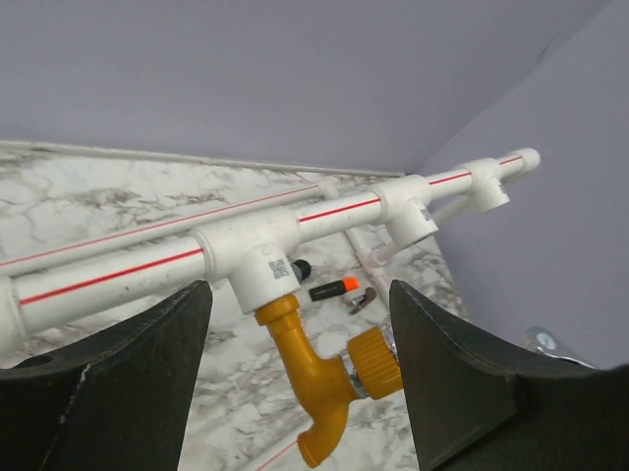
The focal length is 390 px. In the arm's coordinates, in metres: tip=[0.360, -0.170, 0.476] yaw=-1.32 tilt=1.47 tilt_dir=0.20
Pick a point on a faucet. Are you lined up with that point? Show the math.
Faucet: at (364, 372)
Where the gripper would land if lowered vertically: (136, 427)
Offset right in the picture ≈ 0.067 m
Offset up in the picture ≈ -0.011 m, ignoring height (the point only appears above the landing spot because of the viewpoint)
Picture right, in the arm's axes = (cos(yaw), sin(yaw)) = (cos(-1.32), sin(-1.32)) = (0.248, -0.969)
Picture up, in the arm's axes = (-sin(yaw), cos(yaw)) = (0.969, 0.248)
Move = offset right × picture right + offset up × picture up = 0.067 × (0.248, -0.969) + (-0.011) × (0.969, 0.248) = (0.006, -0.068) m
Goal = tip + move = (0.360, -0.170) + (0.006, -0.068) = (0.366, -0.238) m
Length of the move = √(0.006² + (-0.068)²) = 0.068 m
Lined up (within 0.02 m)? 0.068 ≥ 0.02, so no
